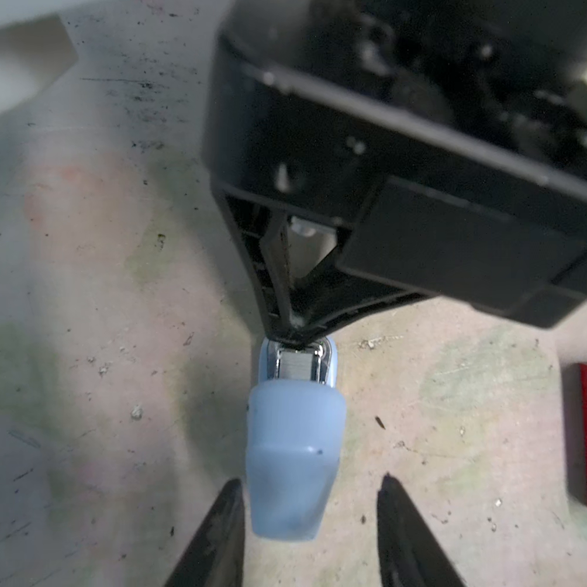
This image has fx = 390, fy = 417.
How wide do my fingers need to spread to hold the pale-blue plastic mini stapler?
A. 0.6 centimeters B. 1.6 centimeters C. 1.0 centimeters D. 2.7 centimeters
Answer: D
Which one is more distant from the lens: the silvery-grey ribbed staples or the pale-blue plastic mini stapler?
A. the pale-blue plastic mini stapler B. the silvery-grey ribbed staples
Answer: B
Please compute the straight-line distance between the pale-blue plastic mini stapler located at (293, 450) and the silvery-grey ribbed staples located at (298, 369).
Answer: 2.6 centimeters
